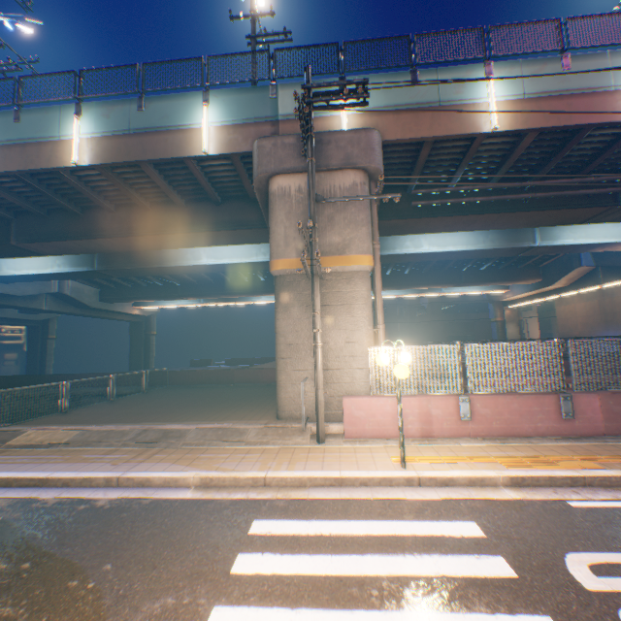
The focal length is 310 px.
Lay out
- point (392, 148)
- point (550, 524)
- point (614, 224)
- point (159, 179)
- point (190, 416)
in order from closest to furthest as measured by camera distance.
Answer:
point (550, 524) → point (190, 416) → point (392, 148) → point (159, 179) → point (614, 224)

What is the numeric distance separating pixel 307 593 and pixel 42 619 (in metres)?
2.58

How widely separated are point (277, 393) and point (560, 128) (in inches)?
504

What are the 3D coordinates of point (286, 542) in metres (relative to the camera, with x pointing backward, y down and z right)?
(-4.06, 3.04, -0.31)

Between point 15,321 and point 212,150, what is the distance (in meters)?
45.2

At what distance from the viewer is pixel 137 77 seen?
11680 mm

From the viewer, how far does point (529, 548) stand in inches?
149

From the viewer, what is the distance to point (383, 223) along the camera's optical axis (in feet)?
47.0

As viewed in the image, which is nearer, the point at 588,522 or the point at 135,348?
the point at 588,522

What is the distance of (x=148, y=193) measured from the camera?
14211mm

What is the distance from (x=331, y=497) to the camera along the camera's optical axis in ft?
17.1

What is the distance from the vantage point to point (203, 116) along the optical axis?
449 inches

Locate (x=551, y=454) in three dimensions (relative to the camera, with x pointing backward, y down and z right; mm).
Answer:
(-6270, 2909, 4869)

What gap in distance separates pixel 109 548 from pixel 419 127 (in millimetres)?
13218

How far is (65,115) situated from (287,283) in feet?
36.4

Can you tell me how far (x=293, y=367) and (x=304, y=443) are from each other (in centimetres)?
253

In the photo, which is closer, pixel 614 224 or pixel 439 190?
pixel 439 190

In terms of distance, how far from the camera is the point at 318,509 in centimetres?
486

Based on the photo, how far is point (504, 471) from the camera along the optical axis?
5555 millimetres

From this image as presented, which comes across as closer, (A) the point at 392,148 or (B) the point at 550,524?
(B) the point at 550,524

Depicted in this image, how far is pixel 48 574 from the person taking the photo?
362 centimetres

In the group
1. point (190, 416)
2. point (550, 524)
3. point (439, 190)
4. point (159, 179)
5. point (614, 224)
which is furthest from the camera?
point (614, 224)

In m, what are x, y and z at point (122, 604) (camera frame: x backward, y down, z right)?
(-3.15, 2.99, -1.91)
